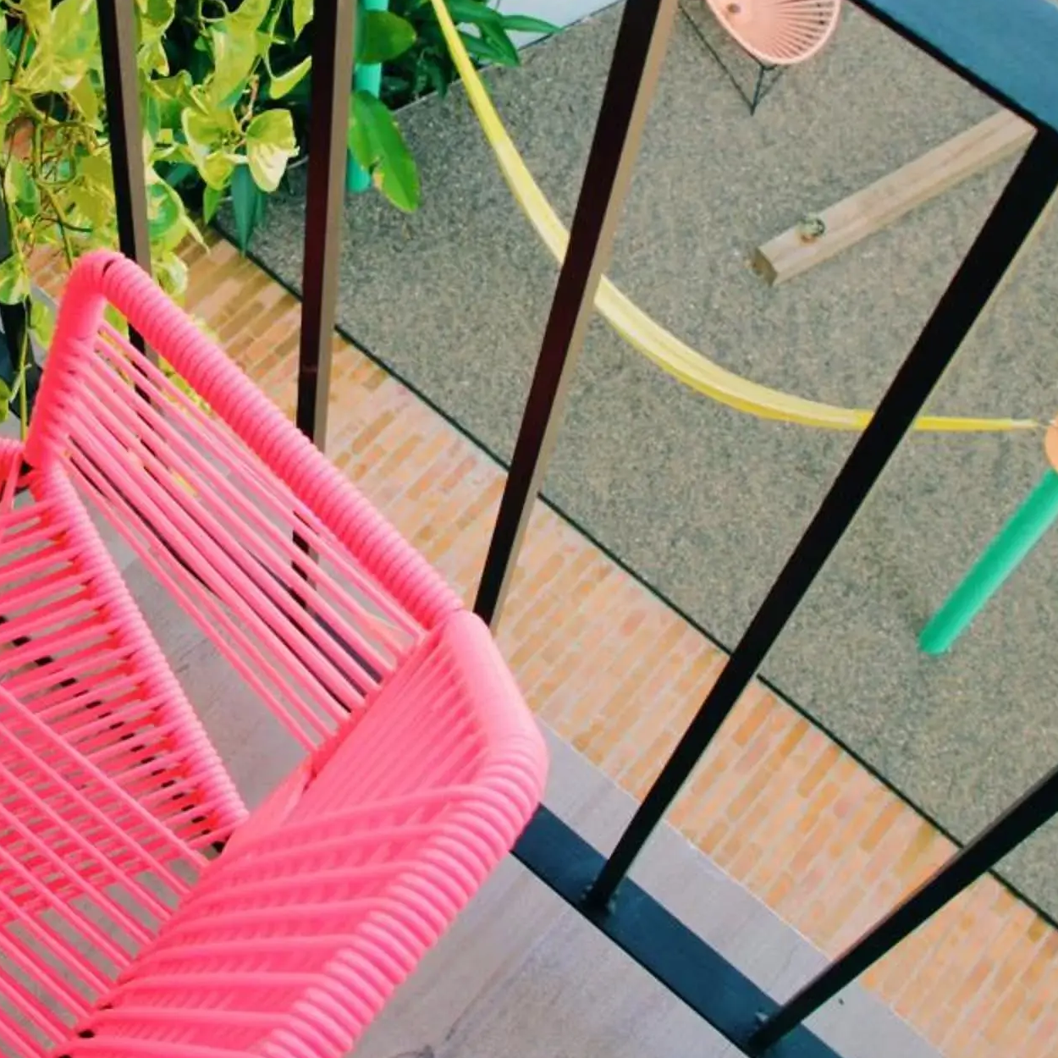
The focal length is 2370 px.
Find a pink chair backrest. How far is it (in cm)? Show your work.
Pixel: (227, 501)
Endpoints: (59, 308), (379, 679)
Size in pixels = sqrt((379 - 59)**2 + (679 - 308)**2) = 490 px
Actual size ~ 38.0 cm
Depth = focal length * actual size / size in pixels = 2370 * 38.0 / 490 = 183.8 cm
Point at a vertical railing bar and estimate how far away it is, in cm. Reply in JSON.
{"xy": [854, 481], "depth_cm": 173.0}
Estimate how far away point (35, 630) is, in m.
1.969
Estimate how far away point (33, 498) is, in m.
1.983
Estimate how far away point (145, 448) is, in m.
1.924
